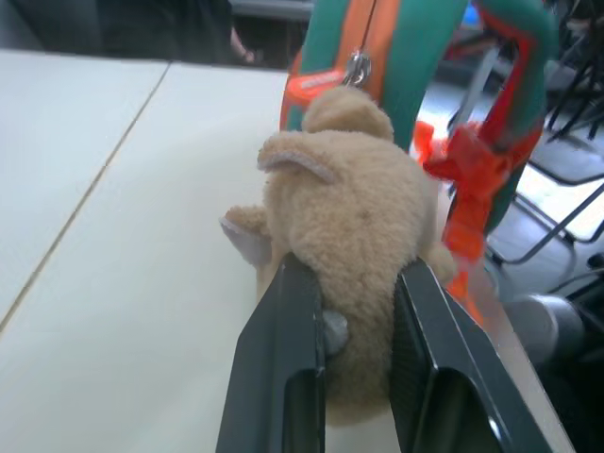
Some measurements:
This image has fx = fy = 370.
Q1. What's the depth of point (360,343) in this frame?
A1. Roughly 7.1 centimetres.

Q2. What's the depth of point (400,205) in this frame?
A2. Roughly 8.0 centimetres.

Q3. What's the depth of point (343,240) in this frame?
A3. Roughly 7.4 centimetres.

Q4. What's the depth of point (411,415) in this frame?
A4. Roughly 6.2 centimetres.

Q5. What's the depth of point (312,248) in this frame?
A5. Roughly 7.5 centimetres.

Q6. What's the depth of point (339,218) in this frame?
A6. Roughly 7.7 centimetres.

